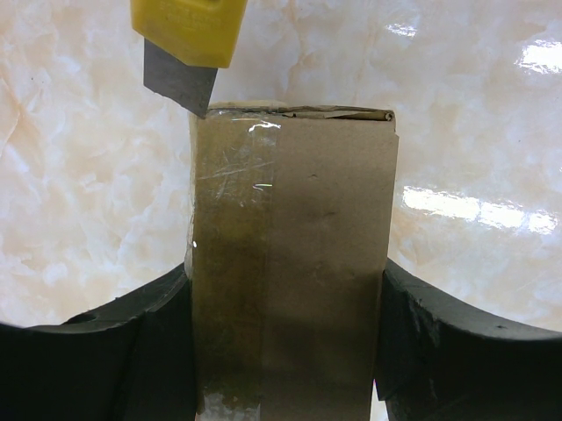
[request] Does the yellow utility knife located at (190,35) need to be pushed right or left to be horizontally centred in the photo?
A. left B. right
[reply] B. right
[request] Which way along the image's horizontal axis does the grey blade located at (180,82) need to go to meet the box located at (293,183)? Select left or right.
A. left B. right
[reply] B. right
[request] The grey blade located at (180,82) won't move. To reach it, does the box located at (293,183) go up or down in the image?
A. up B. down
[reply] A. up
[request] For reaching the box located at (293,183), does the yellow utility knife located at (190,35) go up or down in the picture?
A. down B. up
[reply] A. down
